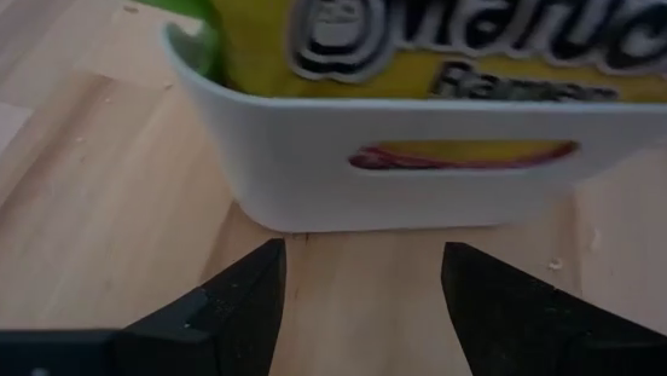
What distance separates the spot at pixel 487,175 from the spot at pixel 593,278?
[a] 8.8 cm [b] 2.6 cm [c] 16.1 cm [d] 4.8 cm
a
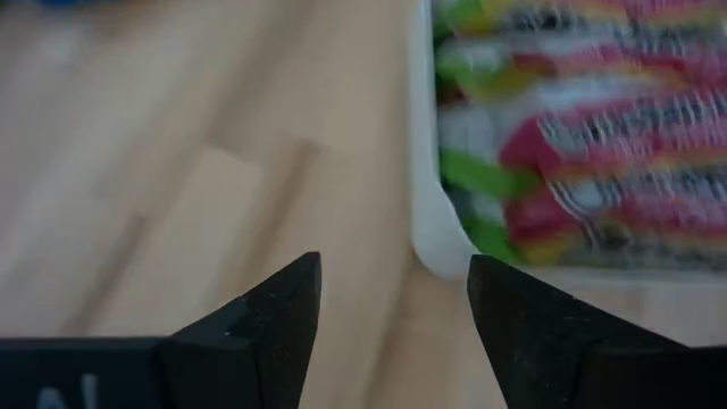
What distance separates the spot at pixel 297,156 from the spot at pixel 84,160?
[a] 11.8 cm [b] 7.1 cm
a
